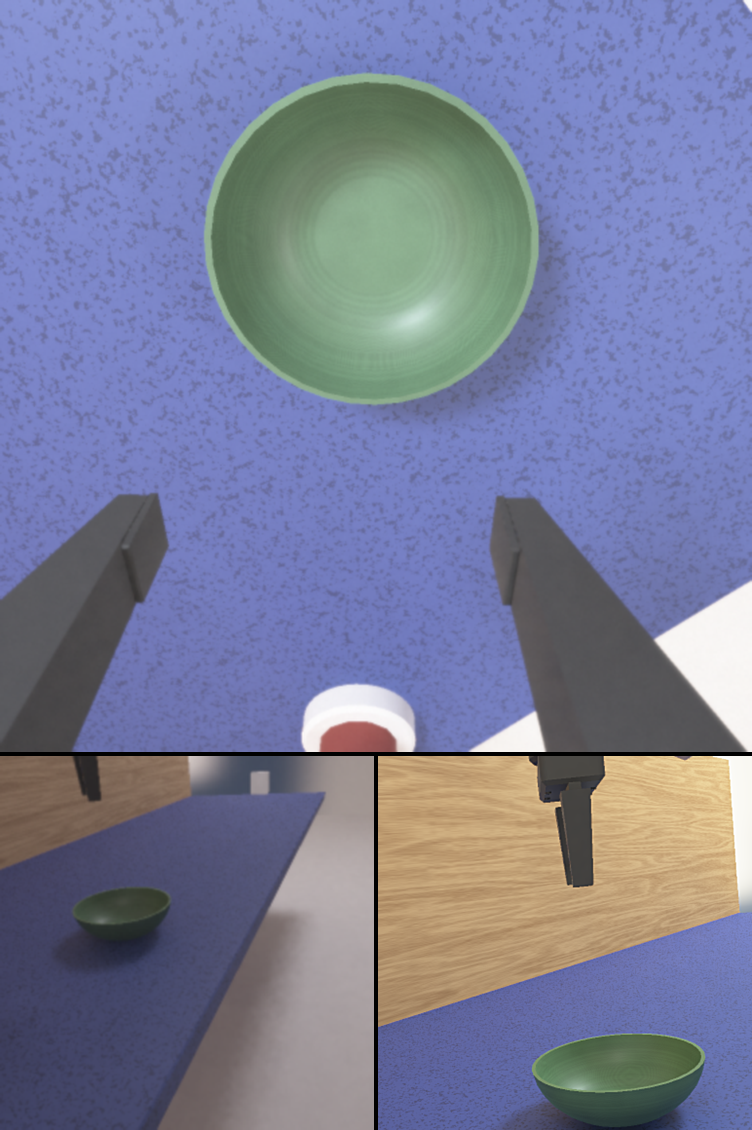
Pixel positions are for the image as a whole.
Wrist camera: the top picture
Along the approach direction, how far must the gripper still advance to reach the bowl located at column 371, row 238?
Approximately 7.4 inches
